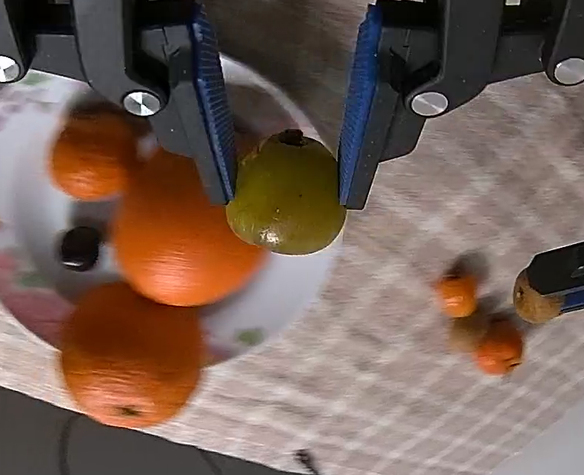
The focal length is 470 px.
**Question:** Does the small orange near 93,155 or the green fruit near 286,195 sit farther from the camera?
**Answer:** small orange

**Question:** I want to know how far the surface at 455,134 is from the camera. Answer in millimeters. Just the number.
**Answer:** 223

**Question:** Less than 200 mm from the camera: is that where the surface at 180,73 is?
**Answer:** yes

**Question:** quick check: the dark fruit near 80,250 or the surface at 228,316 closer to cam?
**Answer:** dark fruit near 80,250

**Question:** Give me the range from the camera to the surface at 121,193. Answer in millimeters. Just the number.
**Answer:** 184

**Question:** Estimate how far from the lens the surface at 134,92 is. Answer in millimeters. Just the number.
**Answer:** 81

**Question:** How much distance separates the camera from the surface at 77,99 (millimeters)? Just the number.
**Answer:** 176

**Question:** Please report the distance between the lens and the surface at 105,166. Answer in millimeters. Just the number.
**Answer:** 172

